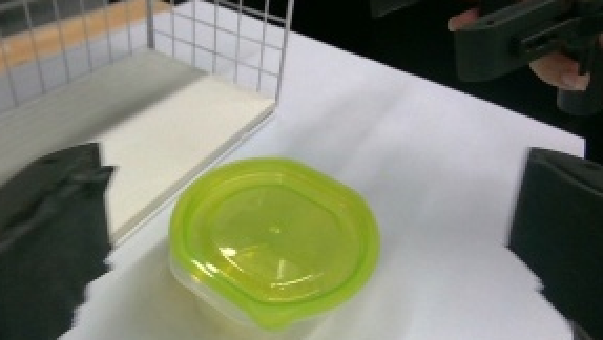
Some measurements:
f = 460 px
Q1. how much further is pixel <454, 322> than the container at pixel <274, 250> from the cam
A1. 0.047 m.

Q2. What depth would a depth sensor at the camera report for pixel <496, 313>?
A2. 0.293 m.

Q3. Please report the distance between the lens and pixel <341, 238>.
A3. 0.242 m.

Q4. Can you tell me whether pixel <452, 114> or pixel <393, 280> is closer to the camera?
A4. Pixel <393, 280>.

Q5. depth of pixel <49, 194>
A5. 0.069 m.

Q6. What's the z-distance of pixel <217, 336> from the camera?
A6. 0.246 m.

